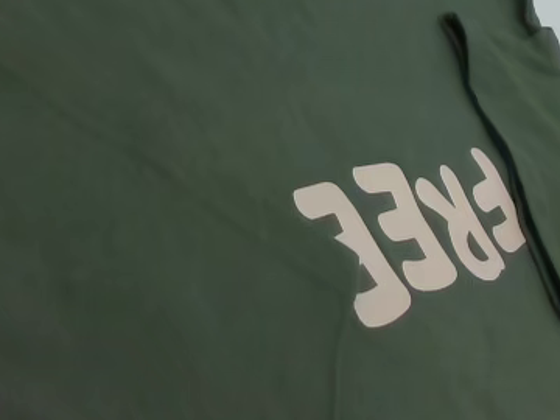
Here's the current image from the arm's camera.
**Depth of the spot at 223,165 from the viewer?**
30.0cm

**Checking: how far is the spot at 553,58 from the spot at 329,44?**
19.6cm

**Distance between the spot at 523,318 and the spot at 63,277 please**
21.4cm

**Which is nearer in depth, the spot at 523,318 or the spot at 63,277?**
The spot at 63,277

**Tell me how far into the scene the spot at 553,58 sits, measured from the camera.**
53.9cm

**Estimate the real-world distance between the spot at 223,165 and the spot at 24,283.**
9.6cm

